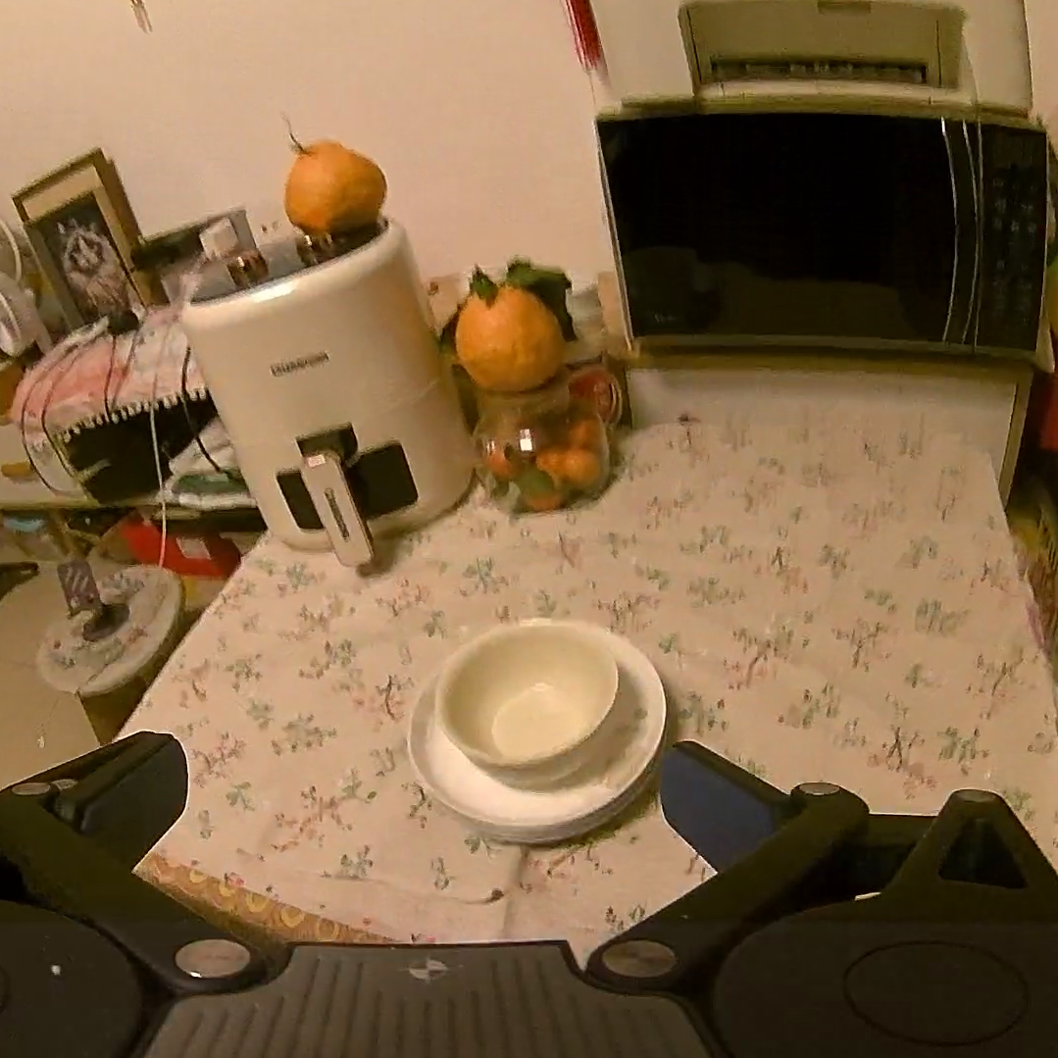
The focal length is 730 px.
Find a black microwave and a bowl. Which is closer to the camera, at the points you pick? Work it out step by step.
Black microwave: at (755, 226), depth ≈ 58.0 cm
Bowl: at (526, 695), depth ≈ 50.2 cm
Comparison: 50.2 < 58.0
Closer to the camera: bowl
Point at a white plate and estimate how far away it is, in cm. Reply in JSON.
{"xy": [515, 815], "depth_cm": 44.9}
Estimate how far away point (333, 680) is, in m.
0.622
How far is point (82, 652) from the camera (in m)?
1.006
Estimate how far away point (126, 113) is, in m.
1.043
